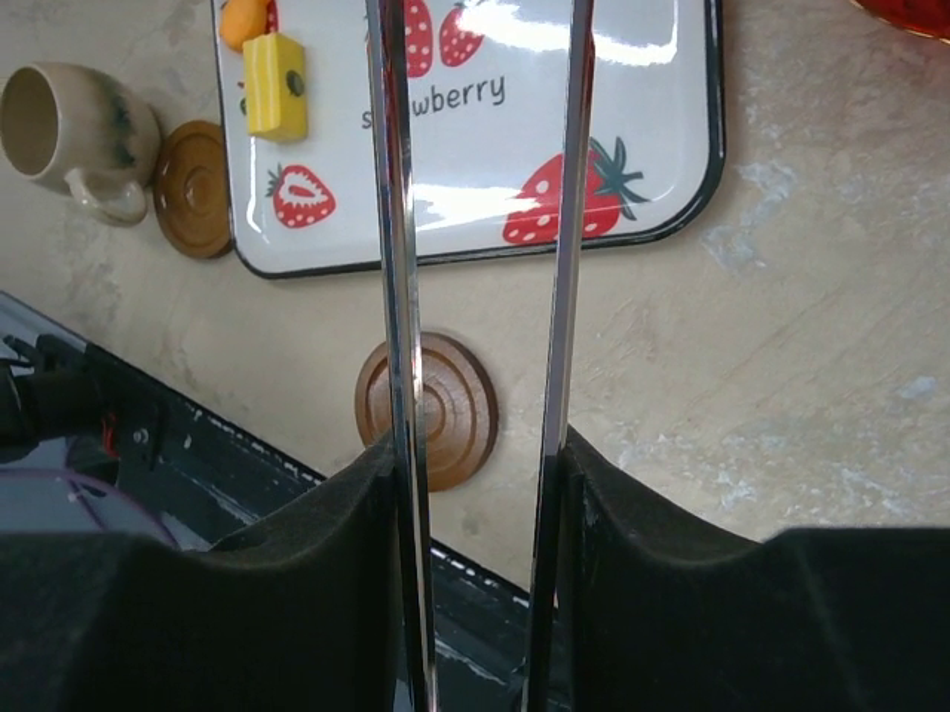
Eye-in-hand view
Question: Which thirds line would the tan ceramic mug have to cross the centre of the frame to reach: left or right?
Answer: right

Question: Measuring the tan ceramic mug's sideways offset from the gripper along the camera's left-to-right axis, is it positive or negative?
Answer: negative

